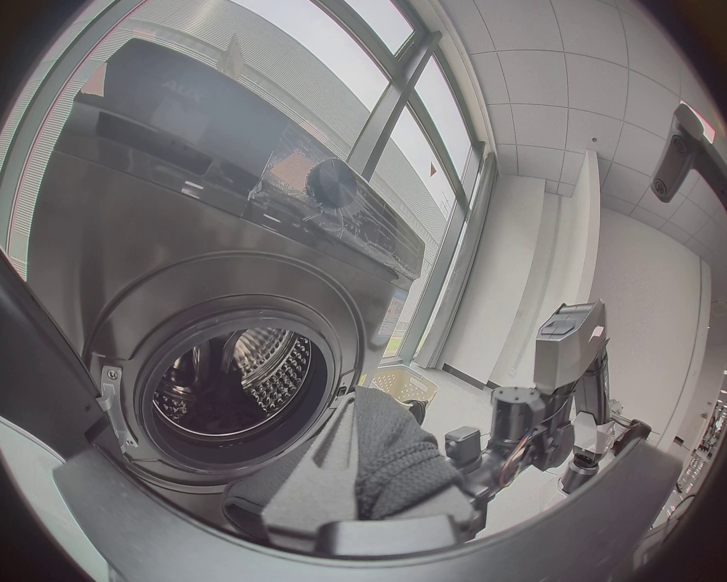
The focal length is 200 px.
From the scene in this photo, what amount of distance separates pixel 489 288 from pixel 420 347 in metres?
1.102

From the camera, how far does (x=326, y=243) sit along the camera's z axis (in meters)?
0.242

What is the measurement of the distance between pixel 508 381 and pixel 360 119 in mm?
2983

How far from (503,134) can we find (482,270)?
1.632 metres

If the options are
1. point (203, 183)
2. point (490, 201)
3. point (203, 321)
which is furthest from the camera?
point (490, 201)

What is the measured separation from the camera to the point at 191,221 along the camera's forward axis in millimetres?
133

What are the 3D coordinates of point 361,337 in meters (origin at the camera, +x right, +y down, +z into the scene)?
(-0.004, 0.089, 0.374)

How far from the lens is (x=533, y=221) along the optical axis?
1.892m

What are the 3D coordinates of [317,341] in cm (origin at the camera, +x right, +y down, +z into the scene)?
(-7.1, 7.8, 29.6)

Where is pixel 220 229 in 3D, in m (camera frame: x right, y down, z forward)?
(-0.132, -0.057, 0.155)

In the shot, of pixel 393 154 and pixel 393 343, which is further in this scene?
pixel 393 343

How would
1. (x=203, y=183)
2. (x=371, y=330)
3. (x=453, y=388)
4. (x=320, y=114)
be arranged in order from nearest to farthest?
(x=203, y=183) → (x=371, y=330) → (x=320, y=114) → (x=453, y=388)

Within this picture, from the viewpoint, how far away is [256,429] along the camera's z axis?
1.105 feet

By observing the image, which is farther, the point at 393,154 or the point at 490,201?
the point at 490,201

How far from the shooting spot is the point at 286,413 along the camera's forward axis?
1.235 ft

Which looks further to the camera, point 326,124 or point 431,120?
point 431,120

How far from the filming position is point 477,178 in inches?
79.79

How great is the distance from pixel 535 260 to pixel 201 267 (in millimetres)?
2954

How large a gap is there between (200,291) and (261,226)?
3.57 inches

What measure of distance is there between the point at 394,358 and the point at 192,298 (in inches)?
81.71

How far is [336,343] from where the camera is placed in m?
0.340

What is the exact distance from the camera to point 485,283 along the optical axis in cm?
215.5

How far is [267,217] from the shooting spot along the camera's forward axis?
0.181 meters
